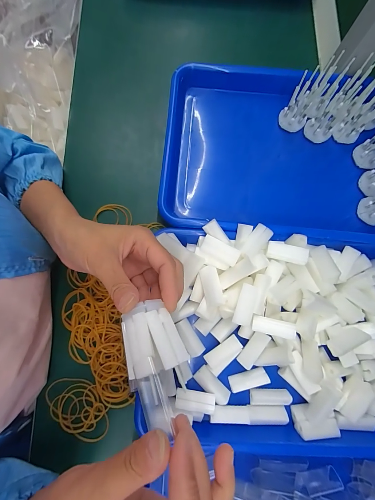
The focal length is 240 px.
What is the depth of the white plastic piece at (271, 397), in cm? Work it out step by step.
Edges: (249, 397), (292, 397)
True size ≈ 5.0 cm
Size in the image = 292 − 249 = 43 px
Distance = focal length × true size / size in the image = 240 × 5.0 / 43 = 27.9 cm
